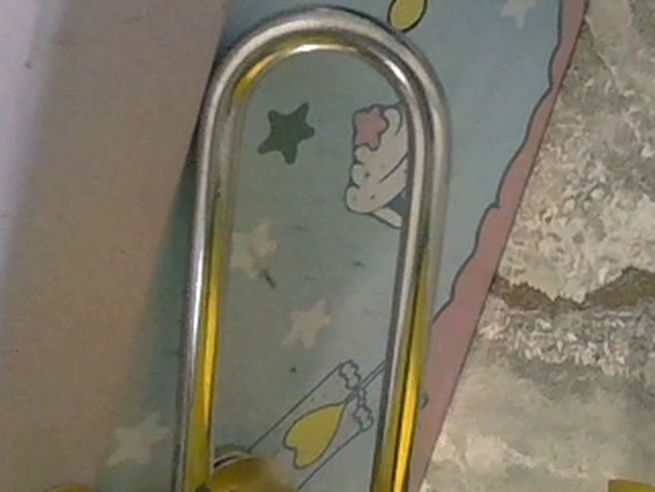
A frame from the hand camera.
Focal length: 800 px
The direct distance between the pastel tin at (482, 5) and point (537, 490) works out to 0.07 m.
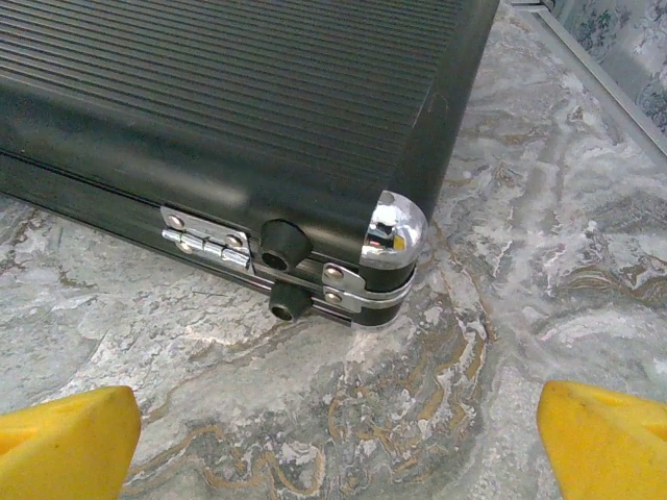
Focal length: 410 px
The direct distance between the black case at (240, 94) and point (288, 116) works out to 0.02 m.
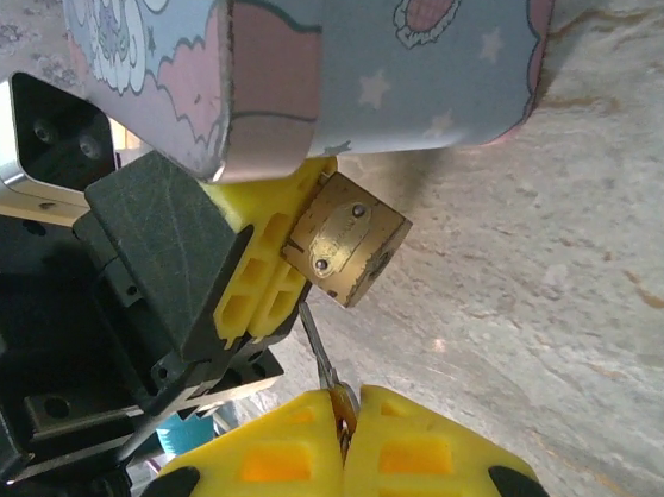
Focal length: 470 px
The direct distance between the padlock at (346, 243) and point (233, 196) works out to 0.03 m.
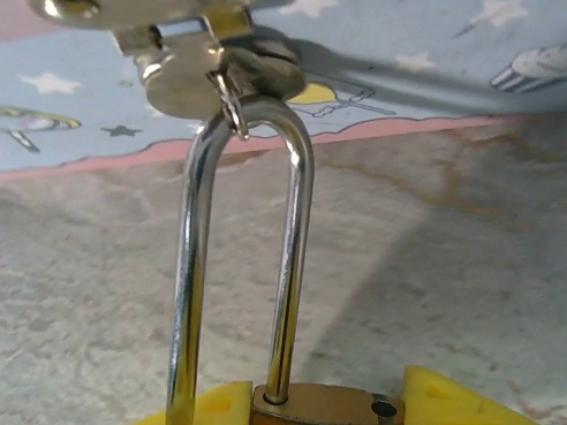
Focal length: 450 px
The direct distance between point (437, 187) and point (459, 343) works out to 0.03 m.
